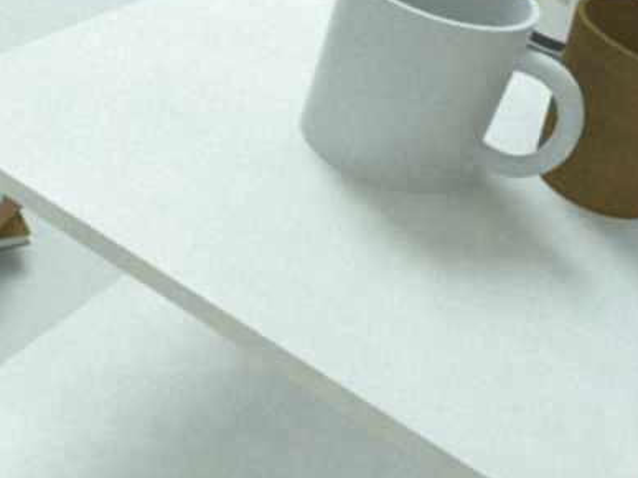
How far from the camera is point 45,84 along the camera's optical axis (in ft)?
1.258

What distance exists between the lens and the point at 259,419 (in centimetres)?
56.5

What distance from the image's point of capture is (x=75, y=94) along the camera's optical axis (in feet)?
1.258

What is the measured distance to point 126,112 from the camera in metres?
0.383

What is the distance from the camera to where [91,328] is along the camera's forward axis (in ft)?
1.916

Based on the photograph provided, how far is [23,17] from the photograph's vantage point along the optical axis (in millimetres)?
909

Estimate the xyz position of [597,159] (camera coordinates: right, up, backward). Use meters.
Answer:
(0.122, 0.035, -0.403)

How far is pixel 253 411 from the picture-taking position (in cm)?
56.9

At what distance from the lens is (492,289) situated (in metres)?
0.355

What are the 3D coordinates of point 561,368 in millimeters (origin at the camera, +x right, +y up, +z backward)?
(86, -46, -329)

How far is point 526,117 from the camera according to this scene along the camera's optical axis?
48.1cm
